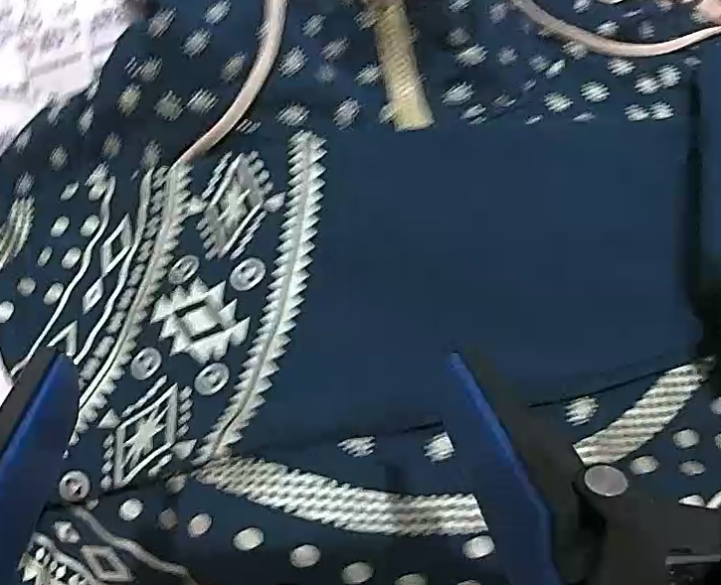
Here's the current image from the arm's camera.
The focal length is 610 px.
Could you check if the hoodie near (407,256) is closer to the camera than 0.5 metres?
Yes.
In this image, which is closer: the beige zip near (403,68) or the spot at (463,410)?
The spot at (463,410).
closest to cam between the spot at (285,116) and the spot at (551,518)?
The spot at (551,518).
what is distance of the spot at (506,189) to the camera
~0.268 metres.
So how far away from us is the spot at (35,163) in this picture?
~0.277 metres.
Is the camera more than 0.75 metres away from the spot at (618,17)?
No.
How far into the scene is the spot at (425,37), counting from the camera?
~0.281 metres.
From the hoodie near (407,256), how far is the beige zip near (403,68)?
~0.102 metres.
